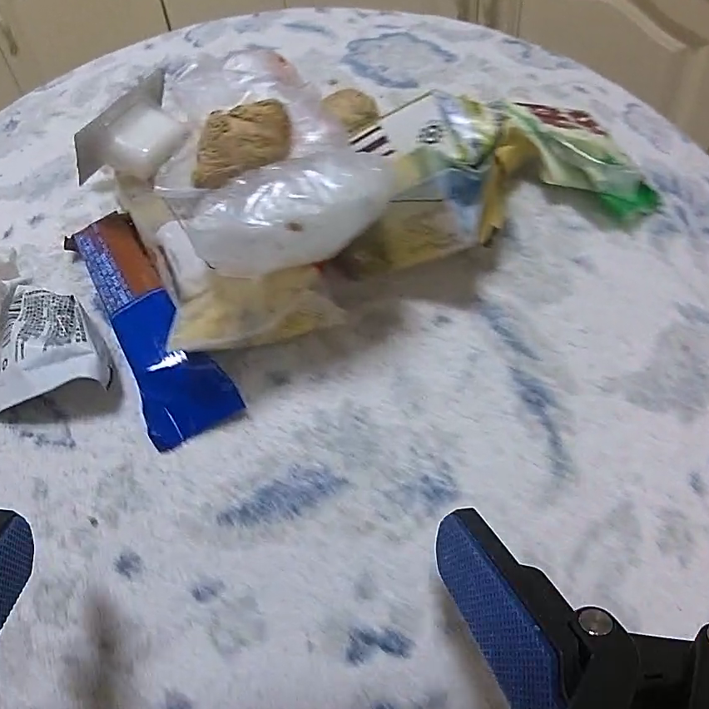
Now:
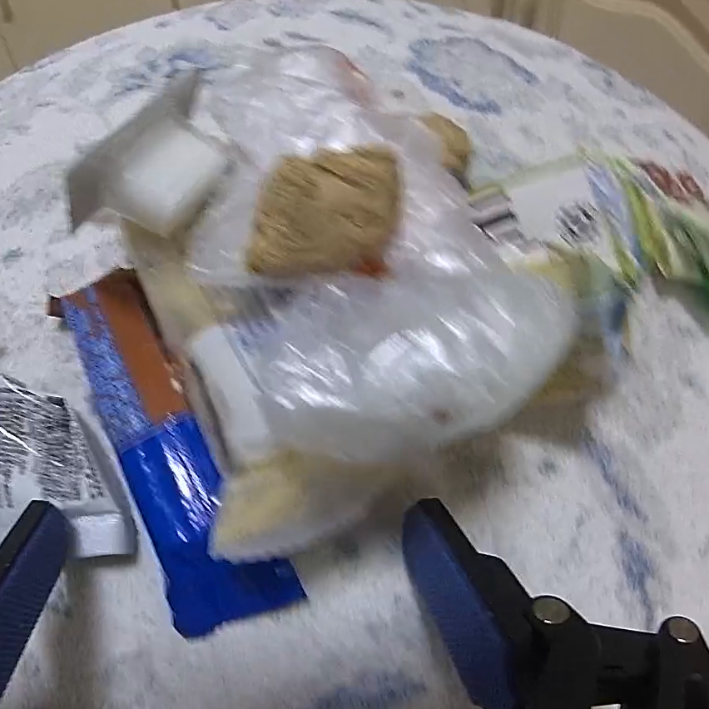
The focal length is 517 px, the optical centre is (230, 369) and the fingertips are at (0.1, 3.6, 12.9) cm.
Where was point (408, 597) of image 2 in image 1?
[328, 412]
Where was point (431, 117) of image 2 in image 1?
[345, 91]
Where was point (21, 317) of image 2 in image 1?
[44, 258]
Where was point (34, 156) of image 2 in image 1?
[50, 152]
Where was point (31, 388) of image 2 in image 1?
[50, 291]
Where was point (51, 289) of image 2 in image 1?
[66, 234]
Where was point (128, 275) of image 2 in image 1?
[122, 215]
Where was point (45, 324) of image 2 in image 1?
[62, 258]
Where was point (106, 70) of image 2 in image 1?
[105, 85]
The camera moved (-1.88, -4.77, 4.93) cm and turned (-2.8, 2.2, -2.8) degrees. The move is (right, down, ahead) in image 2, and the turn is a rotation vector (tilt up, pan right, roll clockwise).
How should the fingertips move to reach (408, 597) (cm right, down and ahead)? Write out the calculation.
In image 1: (328, 412)
Lens distortion: too large to triangulate
Estimated depth ≈ 10.9 cm
Right of the camera ≈ 4.2 cm
Down from the camera ≈ 5.4 cm
From the fingertips = (right, down, depth) - fingertips = (4.2, 5.4, 10.9) - (0.1, 3.6, 12.9) = (4.1, 1.8, -2.0) cm
Between the fingers? maybe
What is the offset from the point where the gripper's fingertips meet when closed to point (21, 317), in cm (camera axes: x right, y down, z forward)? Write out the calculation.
In image 1: (44, 258)
Lens distortion: too large to triangulate
Estimated depth ≈ 16.3 cm
Right of the camera ≈ -7.0 cm
Down from the camera ≈ -1.8 cm
From the fingertips = (right, down, depth) - fingertips = (-7.0, -1.8, 16.3) - (0.1, 3.6, 12.9) = (-7.1, -5.4, 3.4) cm
Between the fingers? no
